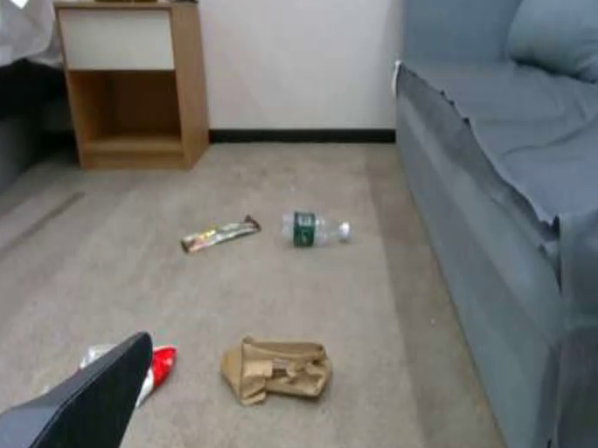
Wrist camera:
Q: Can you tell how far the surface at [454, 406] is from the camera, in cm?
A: ~64 cm.
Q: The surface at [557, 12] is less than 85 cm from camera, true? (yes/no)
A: No.
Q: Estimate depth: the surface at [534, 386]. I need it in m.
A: ~0.45 m.
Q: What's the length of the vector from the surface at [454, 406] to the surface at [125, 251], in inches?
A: ~33 in.
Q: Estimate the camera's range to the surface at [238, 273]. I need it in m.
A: ~1.02 m.
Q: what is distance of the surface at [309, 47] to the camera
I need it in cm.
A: ~181 cm.
